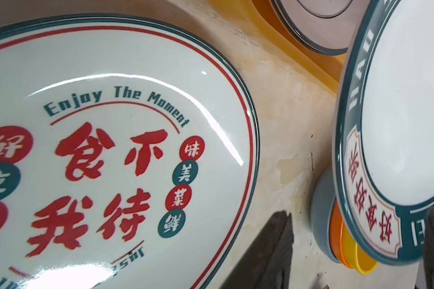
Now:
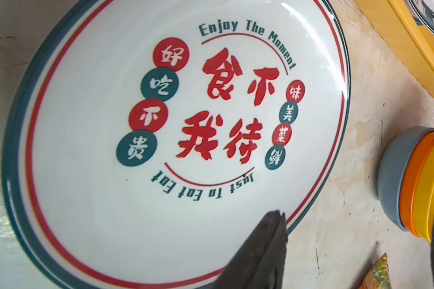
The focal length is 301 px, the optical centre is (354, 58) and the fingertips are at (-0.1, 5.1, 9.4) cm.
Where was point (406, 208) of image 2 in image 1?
[336, 244]
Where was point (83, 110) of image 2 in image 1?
out of view
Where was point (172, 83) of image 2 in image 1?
[10, 177]
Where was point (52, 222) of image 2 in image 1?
out of view
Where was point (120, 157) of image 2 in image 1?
out of view
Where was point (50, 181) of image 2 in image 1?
out of view
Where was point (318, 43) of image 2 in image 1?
[216, 95]
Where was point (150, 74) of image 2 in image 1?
out of view
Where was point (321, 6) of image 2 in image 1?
[213, 60]
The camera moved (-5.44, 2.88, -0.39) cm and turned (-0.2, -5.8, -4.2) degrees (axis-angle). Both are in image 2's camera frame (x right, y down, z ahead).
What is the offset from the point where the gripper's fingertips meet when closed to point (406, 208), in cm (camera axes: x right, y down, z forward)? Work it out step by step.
Same point in image 1: (336, 244)
Lens distortion: small
With the camera's turn undone = (336, 244) rotated by (0.2, 5.8, 4.2) degrees = (353, 241)
Shift in x = 353 - 406 = -53 px
Pixels from centre = 353 - 354 = -1 px
Depth = (focal length × move right - pixels from centre × move ahead) / shift = (301 × (-5.44) - (-1) × (-0.39)) / (-53) = (-1637.44 - 0.39) / (-53) = -1637.83 / (-53) = 30.9 cm
Right of the camera ≈ 5.3 cm
Down from the camera ≈ 14.4 cm
From the fingertips = (right, down, depth) - fingertips = (5.3, 14.4, 30.9) - (-0.1, 5.1, 9.4) = (5.4, 9.3, 21.5) cm
If I closed now, would that point be between the fingertips? no
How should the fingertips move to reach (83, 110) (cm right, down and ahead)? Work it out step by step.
Same point in image 1: out of view, so can't triangulate
Estimated depth ≈ 13.6 cm
Right of the camera ≈ -12.3 cm
Down from the camera ≈ 2.2 cm
From the fingertips = (right, down, depth) - fingertips = (-12.3, 2.2, 13.6) - (-0.1, 5.1, 9.4) = (-12.2, -2.9, 4.2) cm
If I closed now, would that point be between the fingertips? no
